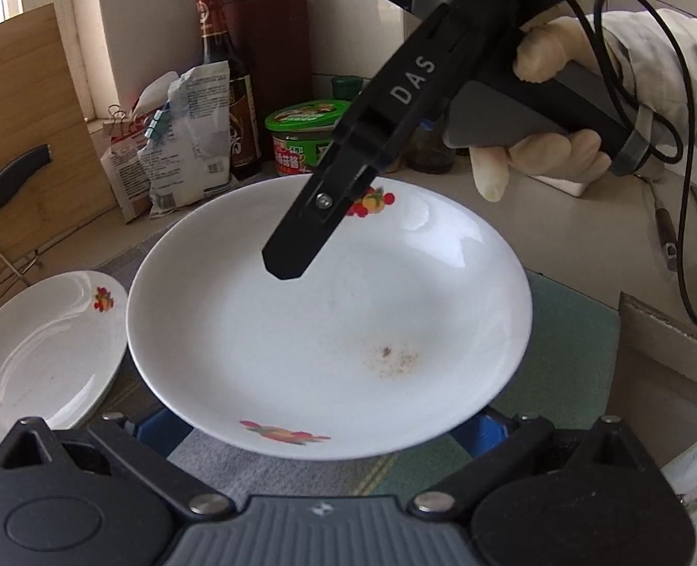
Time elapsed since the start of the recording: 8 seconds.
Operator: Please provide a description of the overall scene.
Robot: The image shows a counter with white, colorfully decorated dishes resting on gray and green coverings. A gloved hand holds a black device marked "DAS" over the larger dish, while black gripper parts are visible along the bottom edge. A dark bottle, a green container and plastic packages stand in the background.
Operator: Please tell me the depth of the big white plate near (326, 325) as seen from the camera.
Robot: 16.9 centimetres
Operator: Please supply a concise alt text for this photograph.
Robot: A gloved hand holds a black device over a white plate on a counter.
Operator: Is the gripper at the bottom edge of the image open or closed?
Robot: It is open.
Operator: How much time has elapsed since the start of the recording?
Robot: The elapsed time is 8 seconds.
